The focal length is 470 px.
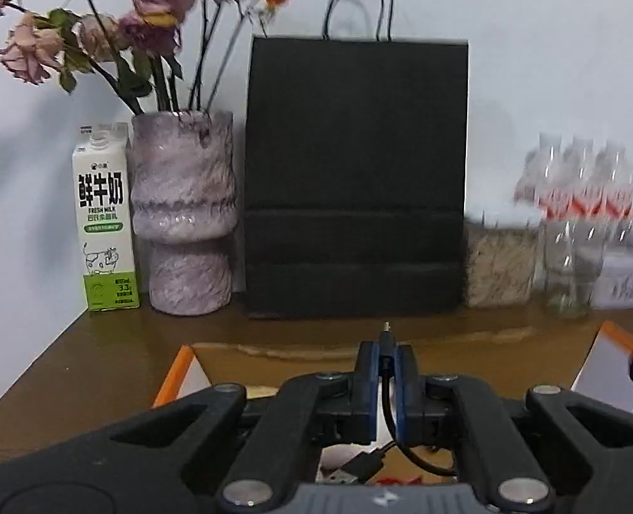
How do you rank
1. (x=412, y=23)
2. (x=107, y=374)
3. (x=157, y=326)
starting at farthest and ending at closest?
(x=412, y=23) → (x=157, y=326) → (x=107, y=374)

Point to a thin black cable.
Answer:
(385, 400)

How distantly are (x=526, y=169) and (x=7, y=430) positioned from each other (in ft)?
2.320

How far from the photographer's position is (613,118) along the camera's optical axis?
613 mm

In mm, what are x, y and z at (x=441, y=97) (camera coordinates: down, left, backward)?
(-182, -138, -500)

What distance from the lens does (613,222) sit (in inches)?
23.80

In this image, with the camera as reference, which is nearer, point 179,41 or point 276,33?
point 179,41

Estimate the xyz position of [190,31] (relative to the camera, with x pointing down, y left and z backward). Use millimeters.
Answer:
(-276, 166, -525)

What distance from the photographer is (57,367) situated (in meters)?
0.427

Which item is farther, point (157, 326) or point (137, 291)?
point (137, 291)

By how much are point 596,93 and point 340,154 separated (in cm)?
43.2

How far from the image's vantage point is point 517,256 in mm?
558

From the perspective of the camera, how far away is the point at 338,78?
0.507m

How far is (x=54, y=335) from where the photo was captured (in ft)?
2.292

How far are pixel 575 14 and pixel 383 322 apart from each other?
54.8 cm

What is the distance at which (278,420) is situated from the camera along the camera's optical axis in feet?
0.270

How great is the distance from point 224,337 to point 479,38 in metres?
0.522

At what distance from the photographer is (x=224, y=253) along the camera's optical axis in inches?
22.93
